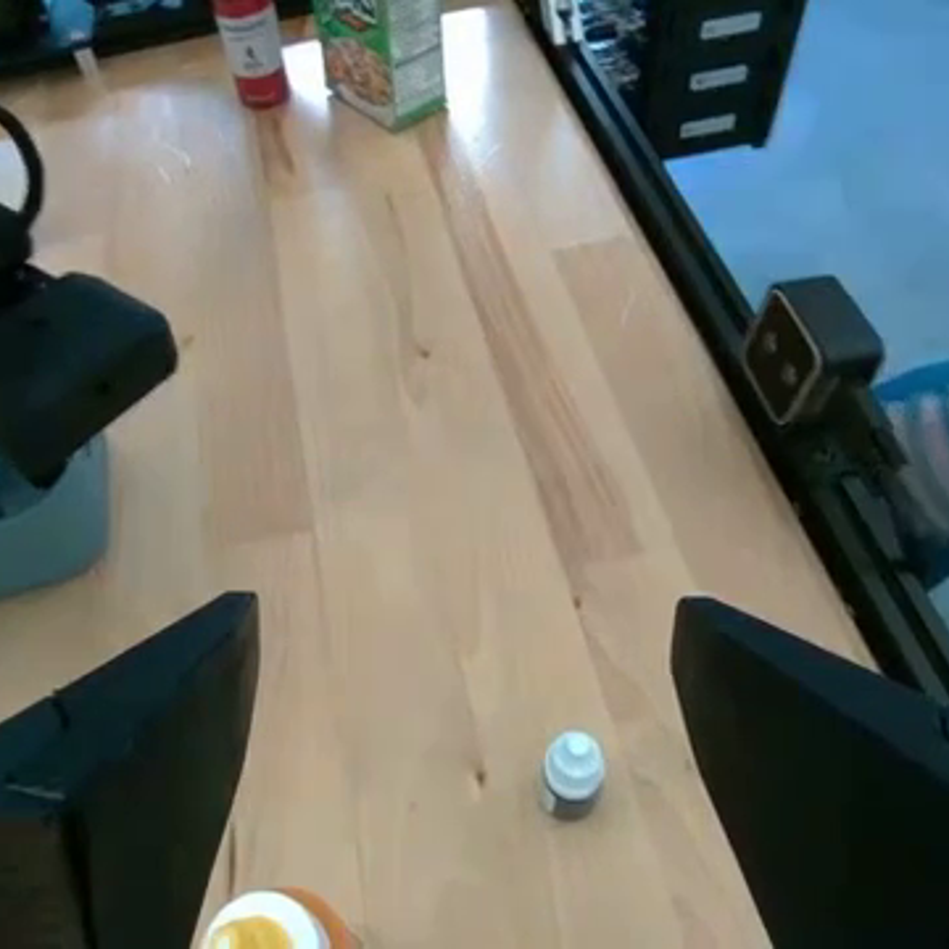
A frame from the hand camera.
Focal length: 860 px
Relative to the white cap at x=573, y=752, is the gripper on the right or the left in this photo?
left
If we drive the gripper forward 5 cm, do the fingertips go past the point where they'd be even with the white cap at x=573, y=752? Write 1 for yes and 0 for no.
0
Should the gripper move up or down in the image if it needs to get closer to the white cap at x=573, y=752?
down
